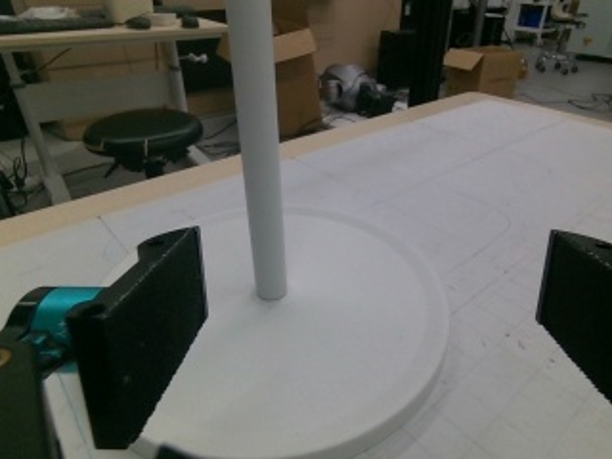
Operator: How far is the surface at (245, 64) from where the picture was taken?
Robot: 178 millimeters
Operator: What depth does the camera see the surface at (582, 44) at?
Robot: 4124 millimeters
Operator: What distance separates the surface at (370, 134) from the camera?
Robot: 535 millimeters
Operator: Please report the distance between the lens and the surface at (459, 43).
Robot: 3880 millimeters
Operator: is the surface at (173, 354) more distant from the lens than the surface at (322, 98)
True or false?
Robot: false
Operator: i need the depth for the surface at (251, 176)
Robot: 207 millimeters
